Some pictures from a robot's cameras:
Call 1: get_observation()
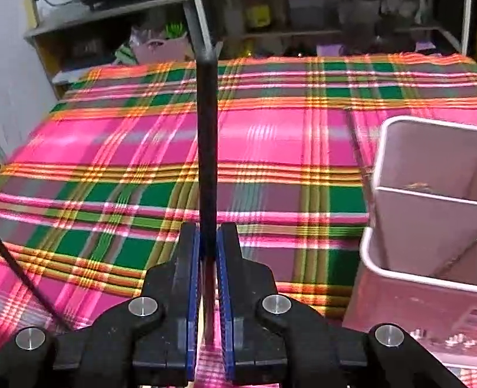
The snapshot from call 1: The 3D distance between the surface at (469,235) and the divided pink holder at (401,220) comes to 47 millimetres.
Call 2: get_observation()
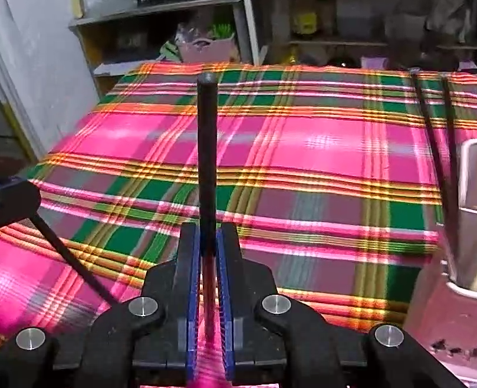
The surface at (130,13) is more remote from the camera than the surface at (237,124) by 697 millimetres.
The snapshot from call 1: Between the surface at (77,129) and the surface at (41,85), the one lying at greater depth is the surface at (41,85).
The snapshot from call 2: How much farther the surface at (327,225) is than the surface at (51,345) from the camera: 273 millimetres.
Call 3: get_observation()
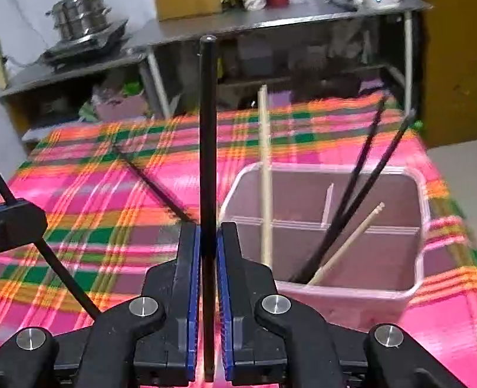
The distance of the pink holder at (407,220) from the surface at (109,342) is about 253 millimetres.
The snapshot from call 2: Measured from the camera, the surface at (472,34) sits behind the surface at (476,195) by 1031 millimetres.
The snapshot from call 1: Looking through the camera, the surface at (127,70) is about 651 millimetres away.
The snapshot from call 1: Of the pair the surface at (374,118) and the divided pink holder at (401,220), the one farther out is the surface at (374,118).
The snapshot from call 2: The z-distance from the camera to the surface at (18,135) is 1394 millimetres.
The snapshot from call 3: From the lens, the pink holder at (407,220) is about 265 millimetres away.
